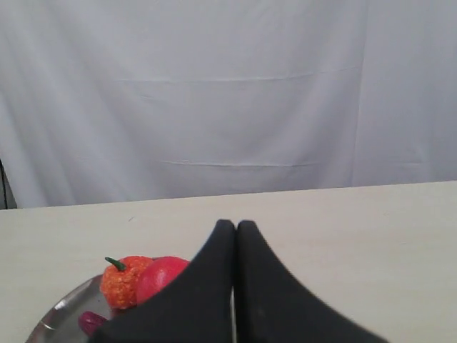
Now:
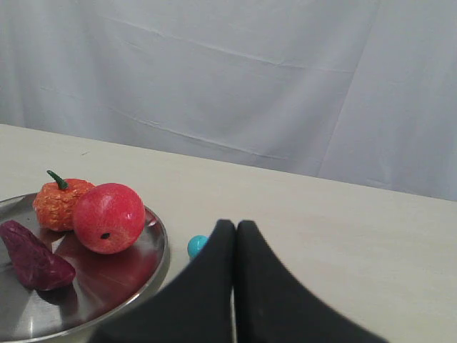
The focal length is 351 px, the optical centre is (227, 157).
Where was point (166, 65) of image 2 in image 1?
[181, 107]
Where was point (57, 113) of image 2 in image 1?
[97, 174]
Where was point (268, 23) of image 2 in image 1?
[266, 43]
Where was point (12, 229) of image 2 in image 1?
[88, 320]
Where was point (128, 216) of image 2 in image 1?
hidden
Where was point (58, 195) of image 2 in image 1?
[119, 278]
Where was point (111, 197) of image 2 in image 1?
[164, 273]
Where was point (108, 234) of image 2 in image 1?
hidden
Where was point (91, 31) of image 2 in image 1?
[108, 95]
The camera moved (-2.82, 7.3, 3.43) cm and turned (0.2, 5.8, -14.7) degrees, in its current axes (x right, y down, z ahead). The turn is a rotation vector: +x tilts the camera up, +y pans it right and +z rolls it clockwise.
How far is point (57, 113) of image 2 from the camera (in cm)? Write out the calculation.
Match in image 1: (97, 174)
Lens distortion: small
With the camera's turn undone = (97, 174) rotated by (-0.2, -5.8, 14.7) degrees = (55, 136)
Disparity in y = 136 − 113 = 23 px
Pixels from centre = 136 − 157 = -21 px
Depth = (focal length × move down − pixels from centre × move ahead) / disparity = (351 × 7.3 − (-21) × 3.43) / 23 = (2562.3 − (-72.03)) / 23 = 2634.33 / 23 = 114.5 cm
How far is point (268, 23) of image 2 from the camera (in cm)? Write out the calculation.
Match in image 1: (266, 43)
Lens distortion: small
With the camera's turn undone = (266, 43) rotated by (-0.2, -5.8, 14.7) degrees = (258, 54)
Disparity in y = 54 − 23 = 31 px
Pixels from centre = 54 − 157 = -103 px
Depth = (focal length × move down − pixels from centre × move ahead) / disparity = (351 × 7.3 − (-103) × 3.43) / 31 = (2562.3 − (-353.29)) / 31 = 2915.59 / 31 = 94.1 cm
